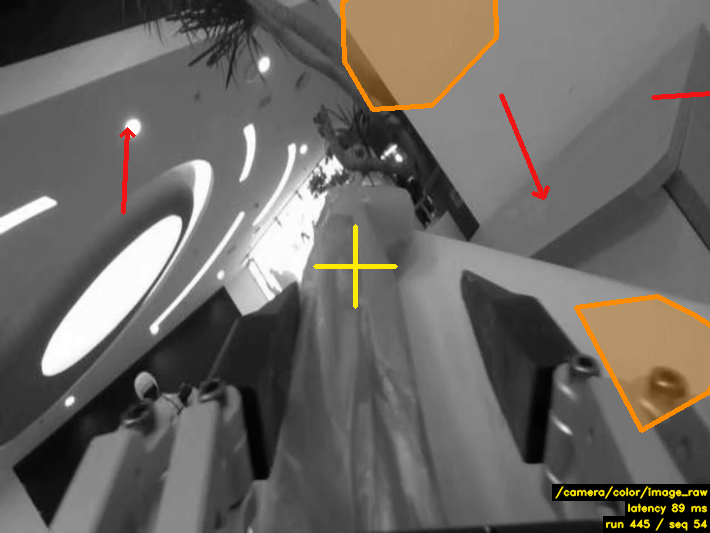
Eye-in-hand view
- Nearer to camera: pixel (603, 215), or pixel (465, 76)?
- pixel (603, 215)
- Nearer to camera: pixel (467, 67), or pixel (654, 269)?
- pixel (654, 269)
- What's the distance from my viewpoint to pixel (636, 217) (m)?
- 0.299 metres
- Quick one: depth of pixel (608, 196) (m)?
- 0.311 metres
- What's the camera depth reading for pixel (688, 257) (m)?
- 0.290 metres
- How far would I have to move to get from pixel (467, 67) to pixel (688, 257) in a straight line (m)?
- 0.502 metres
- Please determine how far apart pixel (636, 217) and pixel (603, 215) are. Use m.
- 0.023 metres
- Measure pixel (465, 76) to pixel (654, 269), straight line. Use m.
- 0.489 metres
